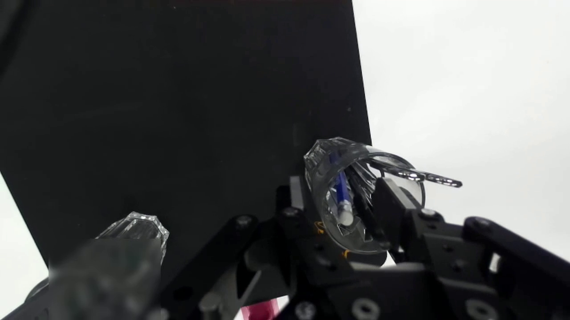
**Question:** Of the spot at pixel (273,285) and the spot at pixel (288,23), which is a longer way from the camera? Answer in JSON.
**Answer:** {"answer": "spot at pixel (273,285)"}

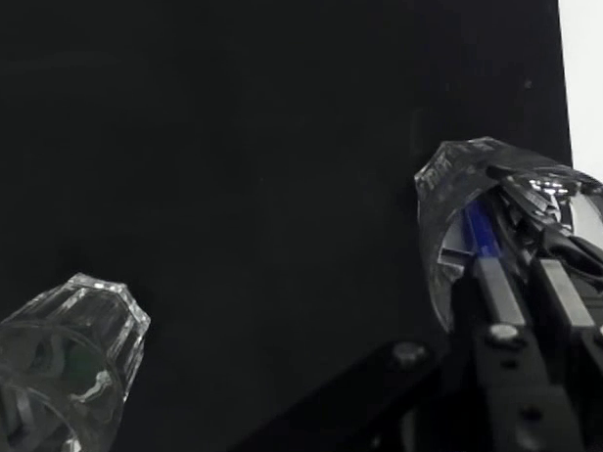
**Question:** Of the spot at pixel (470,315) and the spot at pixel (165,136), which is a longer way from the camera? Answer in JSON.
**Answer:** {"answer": "spot at pixel (165,136)"}

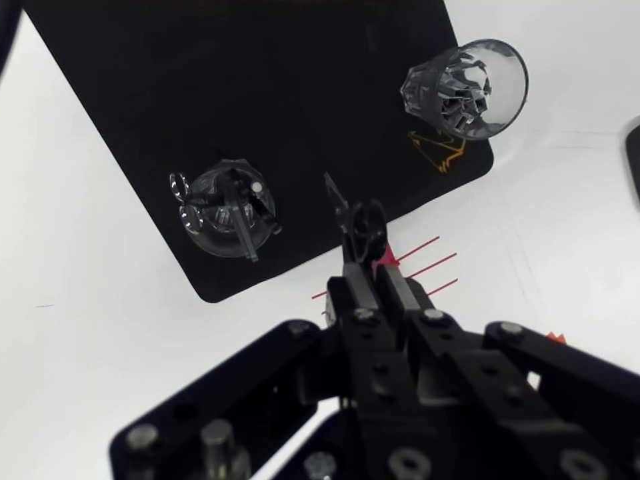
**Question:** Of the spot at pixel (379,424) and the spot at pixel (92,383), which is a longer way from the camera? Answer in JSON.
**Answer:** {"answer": "spot at pixel (92,383)"}

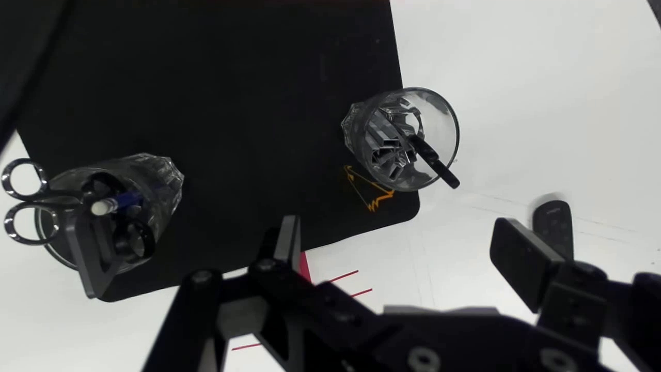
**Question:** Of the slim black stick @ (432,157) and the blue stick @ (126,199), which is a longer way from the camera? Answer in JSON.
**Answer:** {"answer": "slim black stick"}

